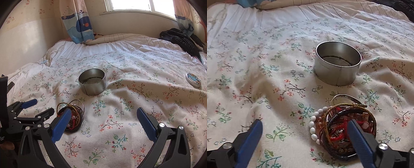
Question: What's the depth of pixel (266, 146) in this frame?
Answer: About 5.2 inches

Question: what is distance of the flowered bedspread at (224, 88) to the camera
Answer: About 9.2 inches

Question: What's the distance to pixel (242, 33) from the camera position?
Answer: About 18.7 inches

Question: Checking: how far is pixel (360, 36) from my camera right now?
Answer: About 14.0 inches

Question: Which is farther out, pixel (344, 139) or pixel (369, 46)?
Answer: Pixel (369, 46)

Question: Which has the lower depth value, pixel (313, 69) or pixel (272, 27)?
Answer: Pixel (313, 69)

